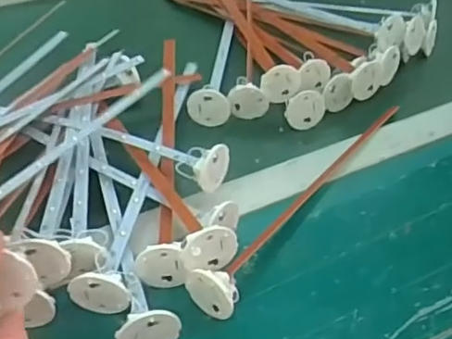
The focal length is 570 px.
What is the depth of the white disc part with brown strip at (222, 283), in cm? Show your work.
Opposite edges: (395, 106), (222, 320)
Physical size ≈ 22.2 cm
Size in pixels = √((395 - 222)² + (320 - 106)²) = 275 px
Depth = focal length × physical size / size in pixels = 570 × 22.2 / 275 = 46.0 cm
